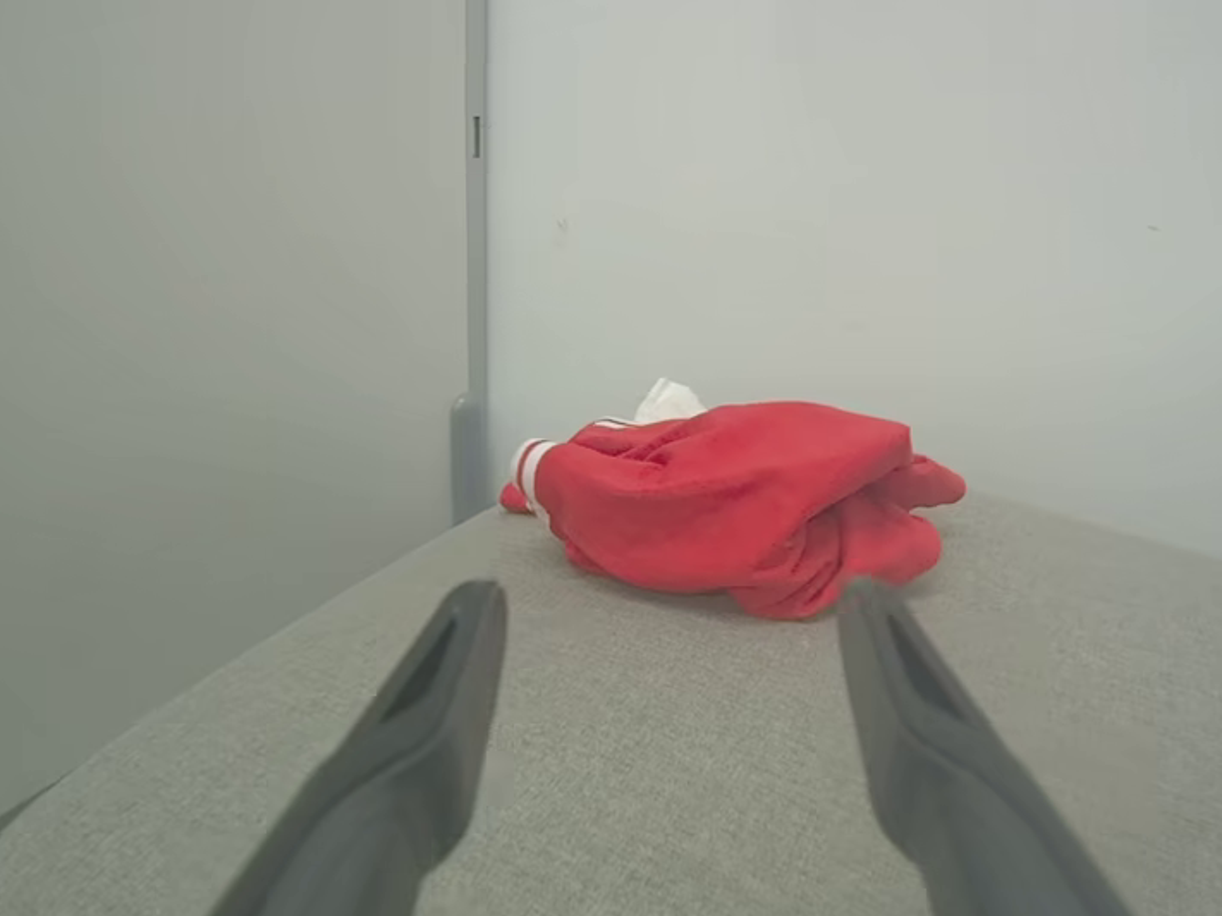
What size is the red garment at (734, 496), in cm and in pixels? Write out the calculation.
Physical size ~ 19.4 cm
Endpoints: (525, 447), (938, 545)
Apparent size = sqrt((938 - 525)**2 + (545 - 447)**2) = 424 px
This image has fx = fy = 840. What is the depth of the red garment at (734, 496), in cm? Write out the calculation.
Depth = focal length * physical size / apparent size = 840 * 19.4 / 424 = 38.4 cm
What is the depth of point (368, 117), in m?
0.687
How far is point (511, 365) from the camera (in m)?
0.921
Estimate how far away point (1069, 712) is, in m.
0.330
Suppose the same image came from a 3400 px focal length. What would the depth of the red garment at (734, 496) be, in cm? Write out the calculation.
Depth = focal length * physical size / apparent size = 3400 * 19.4 / 424 = 155.6 cm
